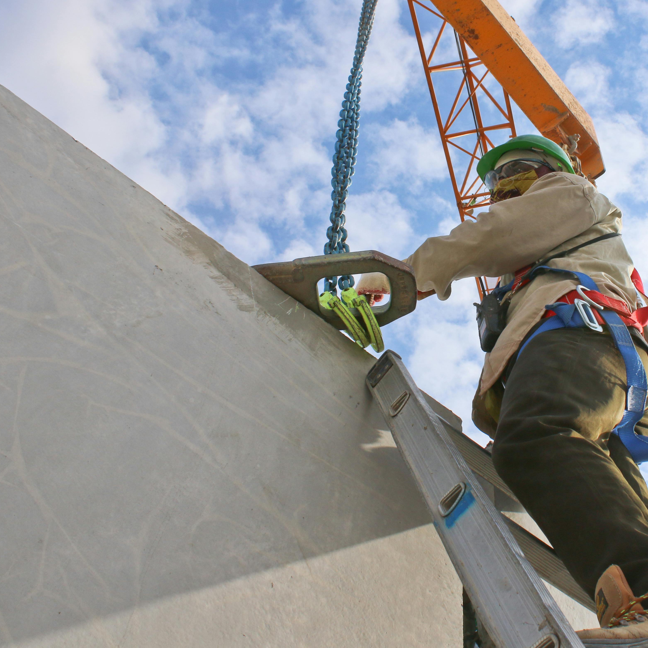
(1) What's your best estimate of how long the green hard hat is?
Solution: 1ft
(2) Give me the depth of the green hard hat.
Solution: 9ft
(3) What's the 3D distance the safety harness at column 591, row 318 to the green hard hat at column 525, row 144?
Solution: 4ft
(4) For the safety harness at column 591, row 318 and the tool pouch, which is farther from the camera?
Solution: The tool pouch
